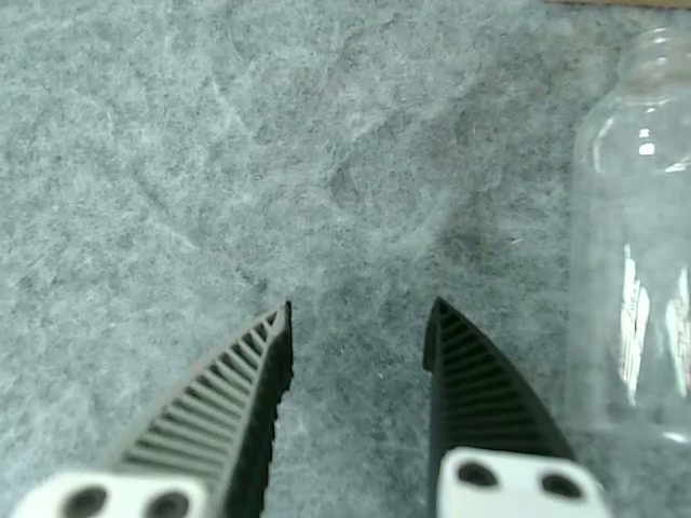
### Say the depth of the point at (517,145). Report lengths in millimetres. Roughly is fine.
The point at (517,145) sits 150 mm from the camera.

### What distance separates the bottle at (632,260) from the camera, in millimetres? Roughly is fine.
Seen from the camera, the bottle at (632,260) lies at a depth of 135 mm.

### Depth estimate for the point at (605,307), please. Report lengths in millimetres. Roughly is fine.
The point at (605,307) sits 134 mm from the camera.

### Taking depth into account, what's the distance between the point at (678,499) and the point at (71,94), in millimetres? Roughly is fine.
The real-world distance between the point at (678,499) and the point at (71,94) is approximately 223 mm.

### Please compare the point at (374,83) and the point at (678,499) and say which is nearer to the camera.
Between the point at (678,499) and the point at (374,83), the nearer to the camera turns out to be the point at (678,499).

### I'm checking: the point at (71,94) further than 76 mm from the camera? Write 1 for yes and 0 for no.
1

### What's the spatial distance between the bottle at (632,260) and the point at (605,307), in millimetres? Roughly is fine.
The straight-line distance between the bottle at (632,260) and the point at (605,307) is 15 mm.

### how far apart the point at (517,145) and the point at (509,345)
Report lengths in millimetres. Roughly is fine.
The direct distance between the point at (517,145) and the point at (509,345) works out to 61 mm.

